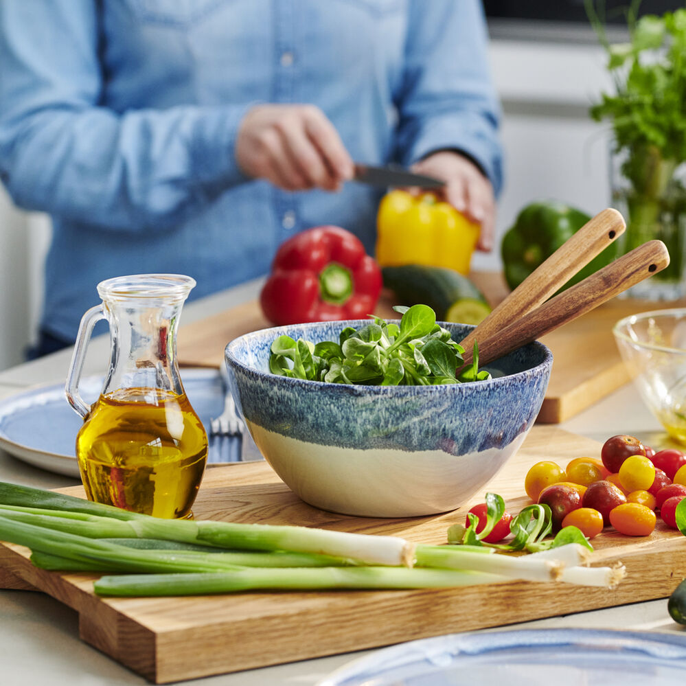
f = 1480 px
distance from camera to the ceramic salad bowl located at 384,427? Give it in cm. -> 94.6 cm
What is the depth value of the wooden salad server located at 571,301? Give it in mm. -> 1006 mm
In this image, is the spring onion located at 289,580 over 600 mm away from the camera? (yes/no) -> Yes
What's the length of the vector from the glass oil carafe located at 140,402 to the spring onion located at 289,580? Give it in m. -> 0.167 m
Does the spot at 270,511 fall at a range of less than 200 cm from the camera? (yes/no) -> Yes
